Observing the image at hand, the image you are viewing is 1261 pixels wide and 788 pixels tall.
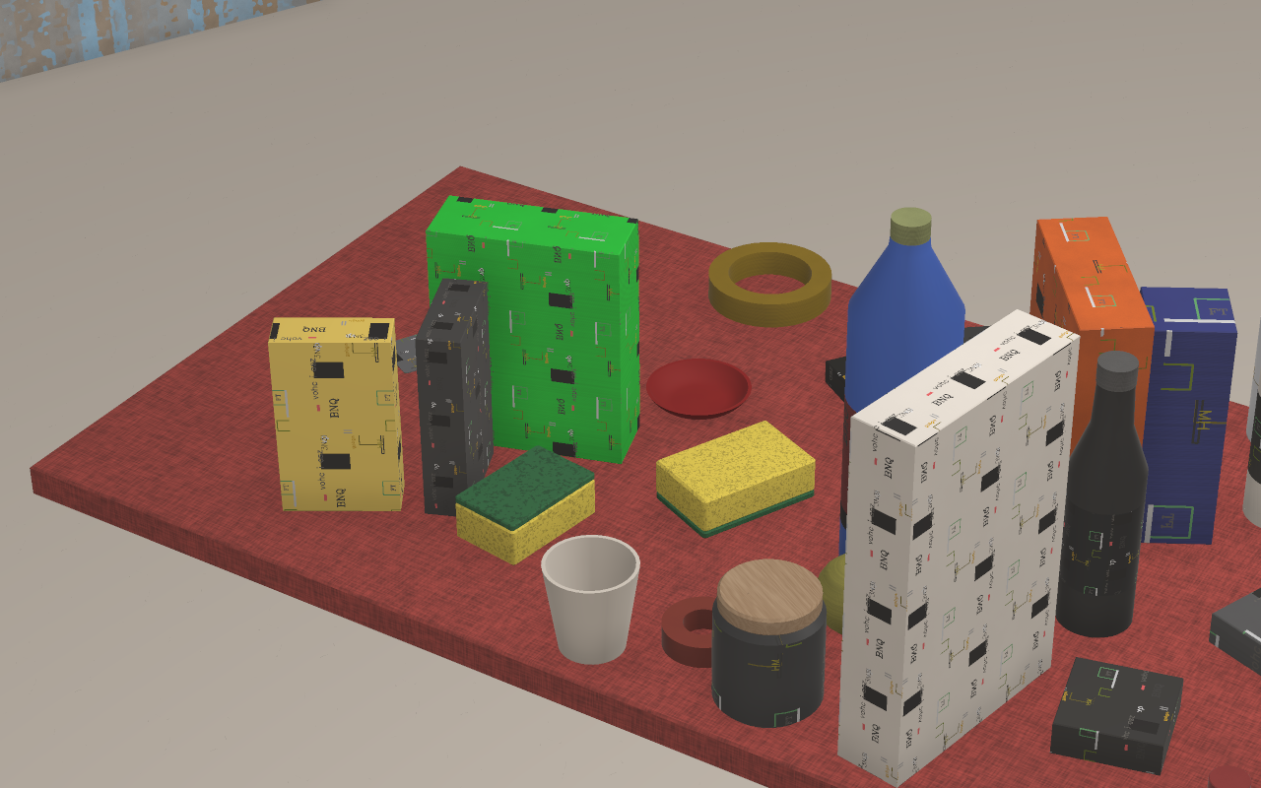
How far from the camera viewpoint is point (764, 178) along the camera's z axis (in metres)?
4.654

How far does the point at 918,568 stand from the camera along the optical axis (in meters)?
1.986

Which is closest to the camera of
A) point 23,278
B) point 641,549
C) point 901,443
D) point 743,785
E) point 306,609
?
point 901,443

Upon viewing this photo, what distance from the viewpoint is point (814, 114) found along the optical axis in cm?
483.9

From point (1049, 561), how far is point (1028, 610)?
0.039 m

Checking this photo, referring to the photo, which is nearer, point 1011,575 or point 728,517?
point 1011,575

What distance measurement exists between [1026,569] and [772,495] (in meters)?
0.309

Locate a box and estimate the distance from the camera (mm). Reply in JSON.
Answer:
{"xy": [337, 414], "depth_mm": 2324}

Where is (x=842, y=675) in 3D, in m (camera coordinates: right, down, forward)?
(0.151, 0.200, 2.070)

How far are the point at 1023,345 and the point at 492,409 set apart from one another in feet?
1.858

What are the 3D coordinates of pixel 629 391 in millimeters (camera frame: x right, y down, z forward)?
(-1, -2, 2421)

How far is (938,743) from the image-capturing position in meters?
2.103

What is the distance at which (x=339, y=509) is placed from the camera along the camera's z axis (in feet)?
7.792

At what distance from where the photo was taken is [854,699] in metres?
2.072

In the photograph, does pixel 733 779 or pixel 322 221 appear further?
pixel 322 221

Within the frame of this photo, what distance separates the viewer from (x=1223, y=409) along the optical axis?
7.406 feet

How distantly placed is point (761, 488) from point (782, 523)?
0.035 meters

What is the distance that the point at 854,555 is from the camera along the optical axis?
79.05 inches
